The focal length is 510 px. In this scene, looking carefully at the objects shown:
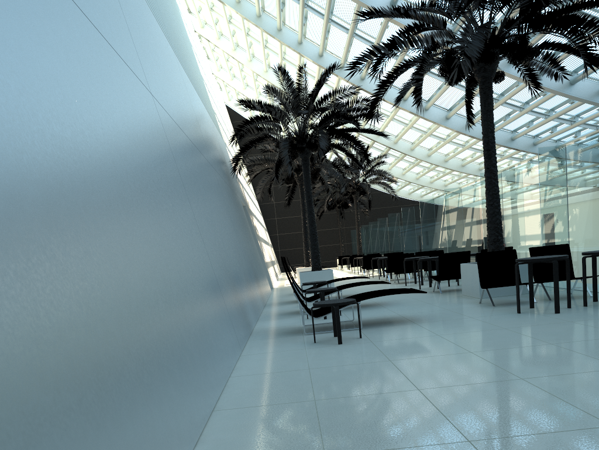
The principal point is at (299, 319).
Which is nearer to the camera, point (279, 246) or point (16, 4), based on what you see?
point (16, 4)

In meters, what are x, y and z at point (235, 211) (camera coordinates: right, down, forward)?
(-1.66, -2.82, 13.23)

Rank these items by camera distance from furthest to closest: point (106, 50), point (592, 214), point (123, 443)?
point (592, 214) > point (106, 50) > point (123, 443)

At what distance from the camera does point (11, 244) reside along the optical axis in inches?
73.0

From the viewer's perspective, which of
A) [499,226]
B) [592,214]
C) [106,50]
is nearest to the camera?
[106,50]

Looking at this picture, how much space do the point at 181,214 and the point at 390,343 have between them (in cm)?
280

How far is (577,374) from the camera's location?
3.98m

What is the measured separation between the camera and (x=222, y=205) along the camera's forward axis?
33.6 feet

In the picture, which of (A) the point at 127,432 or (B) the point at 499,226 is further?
(B) the point at 499,226

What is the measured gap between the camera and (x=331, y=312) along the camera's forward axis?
24.0ft

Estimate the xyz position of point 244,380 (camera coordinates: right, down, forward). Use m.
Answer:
(-0.53, 0.58, 4.92)

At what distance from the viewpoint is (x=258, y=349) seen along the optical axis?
21.5 feet

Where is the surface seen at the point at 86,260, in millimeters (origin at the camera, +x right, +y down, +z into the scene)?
(-1039, -291, 2492)

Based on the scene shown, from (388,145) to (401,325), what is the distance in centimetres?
2190

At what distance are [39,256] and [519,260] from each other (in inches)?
264

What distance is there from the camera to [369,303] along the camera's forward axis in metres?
10.7

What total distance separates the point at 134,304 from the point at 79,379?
100cm

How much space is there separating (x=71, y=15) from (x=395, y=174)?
102 feet

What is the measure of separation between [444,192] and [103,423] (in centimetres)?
1440

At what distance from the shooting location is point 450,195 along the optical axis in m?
15.0

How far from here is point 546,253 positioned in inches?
349

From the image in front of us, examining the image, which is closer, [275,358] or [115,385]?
[115,385]

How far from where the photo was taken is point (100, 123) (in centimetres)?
350
